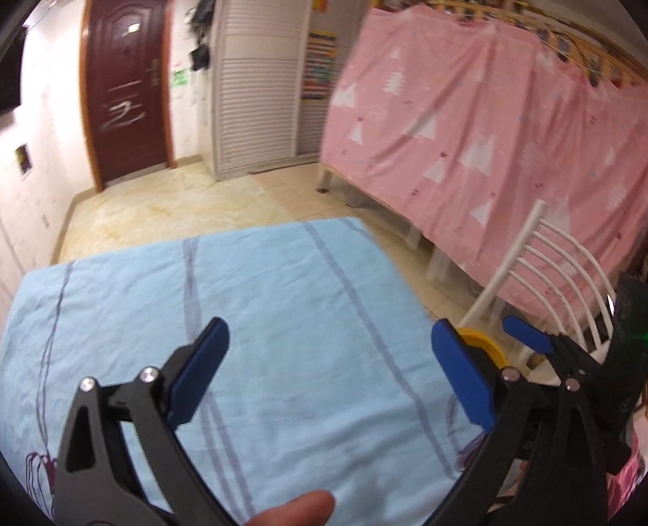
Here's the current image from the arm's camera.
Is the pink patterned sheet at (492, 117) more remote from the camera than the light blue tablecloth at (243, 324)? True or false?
True
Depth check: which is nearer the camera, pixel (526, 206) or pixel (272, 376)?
pixel (272, 376)
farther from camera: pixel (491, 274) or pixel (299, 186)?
pixel (299, 186)
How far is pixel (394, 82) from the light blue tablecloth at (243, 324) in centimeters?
156
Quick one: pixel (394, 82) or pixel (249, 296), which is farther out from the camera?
pixel (394, 82)
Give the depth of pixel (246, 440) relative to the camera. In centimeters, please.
15
